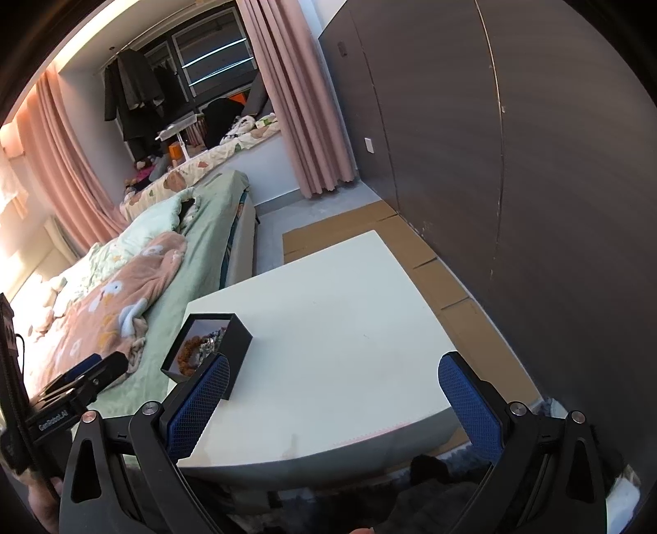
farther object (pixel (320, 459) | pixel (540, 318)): Pixel (540, 318)
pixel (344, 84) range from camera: 116.9 centimeters
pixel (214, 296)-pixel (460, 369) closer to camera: Pixel (460, 369)
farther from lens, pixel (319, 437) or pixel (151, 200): Pixel (151, 200)
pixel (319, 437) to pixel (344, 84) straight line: 164.3 centimeters
